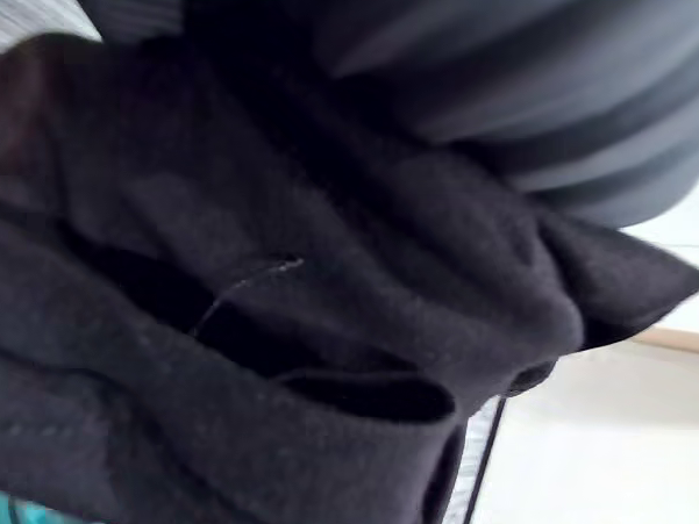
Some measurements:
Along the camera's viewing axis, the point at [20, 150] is 8.6 centimeters out.
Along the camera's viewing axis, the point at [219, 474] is 7.8 centimeters out.
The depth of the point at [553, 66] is 5.8 centimeters.
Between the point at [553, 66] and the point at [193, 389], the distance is 9.5 centimeters.
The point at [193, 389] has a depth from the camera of 8.1 centimeters.
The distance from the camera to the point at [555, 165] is 7.2 centimeters.
